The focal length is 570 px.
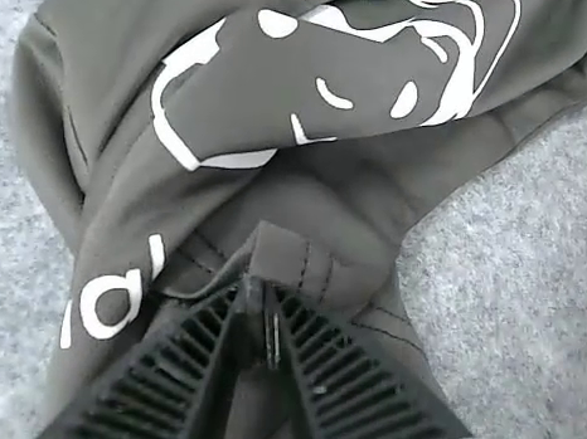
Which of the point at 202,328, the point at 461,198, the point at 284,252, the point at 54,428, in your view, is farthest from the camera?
the point at 461,198

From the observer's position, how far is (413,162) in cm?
18.9

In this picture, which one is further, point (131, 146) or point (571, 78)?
point (571, 78)

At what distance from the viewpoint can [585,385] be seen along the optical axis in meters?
0.18

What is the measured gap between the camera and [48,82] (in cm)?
16.7

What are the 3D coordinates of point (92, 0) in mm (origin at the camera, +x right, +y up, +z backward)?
(-56, 61, -159)

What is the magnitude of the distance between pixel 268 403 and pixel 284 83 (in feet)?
0.26

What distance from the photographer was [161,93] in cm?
14.7

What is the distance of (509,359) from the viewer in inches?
7.12

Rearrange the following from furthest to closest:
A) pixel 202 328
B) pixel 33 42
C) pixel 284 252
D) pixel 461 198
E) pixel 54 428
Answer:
pixel 461 198
pixel 33 42
pixel 284 252
pixel 202 328
pixel 54 428

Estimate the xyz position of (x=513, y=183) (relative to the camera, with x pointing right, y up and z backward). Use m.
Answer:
(0.076, 0.013, -0.201)

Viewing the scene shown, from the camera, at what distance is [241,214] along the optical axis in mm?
152

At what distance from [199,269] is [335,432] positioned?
7.1 centimetres

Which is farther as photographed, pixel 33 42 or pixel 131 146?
pixel 33 42

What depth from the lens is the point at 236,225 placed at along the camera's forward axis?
0.494ft

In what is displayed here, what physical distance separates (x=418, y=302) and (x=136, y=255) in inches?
3.63

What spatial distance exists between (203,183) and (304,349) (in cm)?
5.2

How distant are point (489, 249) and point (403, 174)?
0.126 ft

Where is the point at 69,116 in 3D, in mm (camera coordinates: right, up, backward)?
(-62, 28, -157)

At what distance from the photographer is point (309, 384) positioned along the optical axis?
0.316ft

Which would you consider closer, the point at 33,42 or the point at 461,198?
the point at 33,42

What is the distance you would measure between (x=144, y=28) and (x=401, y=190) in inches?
3.65

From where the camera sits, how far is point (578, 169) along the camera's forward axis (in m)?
0.21
